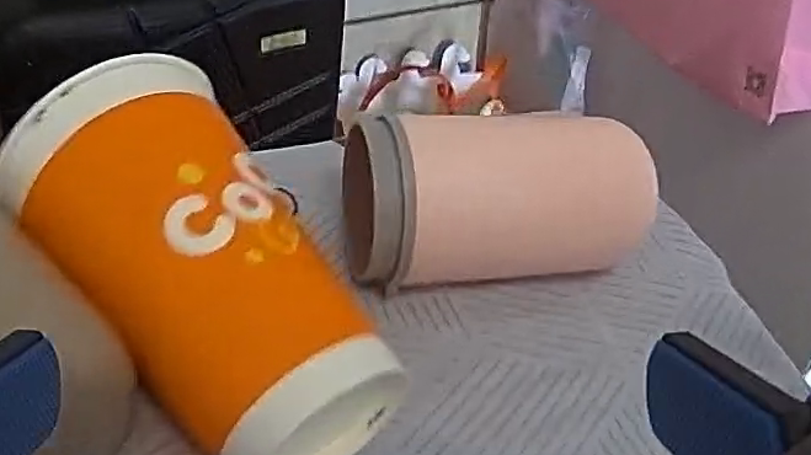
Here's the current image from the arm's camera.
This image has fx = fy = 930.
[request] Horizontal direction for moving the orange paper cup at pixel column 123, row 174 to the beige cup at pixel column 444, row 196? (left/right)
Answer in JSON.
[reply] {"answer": "right"}
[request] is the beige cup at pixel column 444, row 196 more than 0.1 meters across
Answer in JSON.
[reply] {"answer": false}
